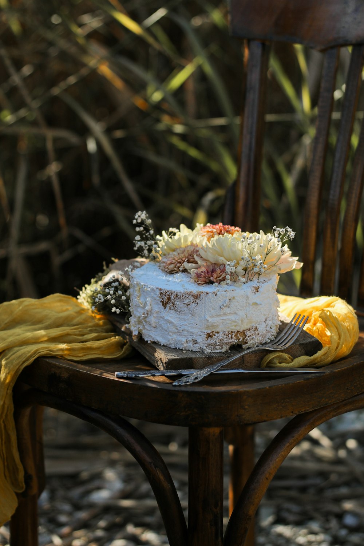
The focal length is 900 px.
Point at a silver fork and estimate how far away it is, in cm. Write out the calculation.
Location: (269, 346)
Opposite edges: (173, 384), (308, 319)
Span in pixels = sqrt((308 - 173)**2 + (384 - 319)**2) = 150 px
Physical span ~ 16.8 cm
Depth = focal length * physical span / span in pixels = 900 * 16.8 / 150 = 100.8 cm
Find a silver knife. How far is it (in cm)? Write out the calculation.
Location: (220, 371)
Opposite edges: (115, 373), (328, 370)
Span in pixels = sqrt((328 - 115)**2 + (373 - 370)**2) = 213 px
Physical span ~ 22.7 cm
Depth = focal length * physical span / span in pixels = 900 * 22.7 / 213 = 95.9 cm
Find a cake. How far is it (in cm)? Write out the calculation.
Location: (208, 286)
Opposite edges: (128, 294), (300, 266)
Span in pixels = sqrt((300 - 128)**2 + (294 - 266)**2) = 174 px
Physical span ~ 19.5 cm
Depth = focal length * physical span / span in pixels = 900 * 19.5 / 174 = 100.9 cm
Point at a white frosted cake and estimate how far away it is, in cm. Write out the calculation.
Location: (201, 311)
Opposite edges: (130, 304), (277, 318)
Span in pixels = sqrt((277 - 130)**2 + (318 - 304)**2) = 148 px
Physical span ~ 16.4 cm
Depth = focal length * physical span / span in pixels = 900 * 16.4 / 148 = 99.7 cm
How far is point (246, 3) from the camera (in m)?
1.379
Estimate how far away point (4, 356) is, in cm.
103.5
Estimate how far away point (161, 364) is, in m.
0.982
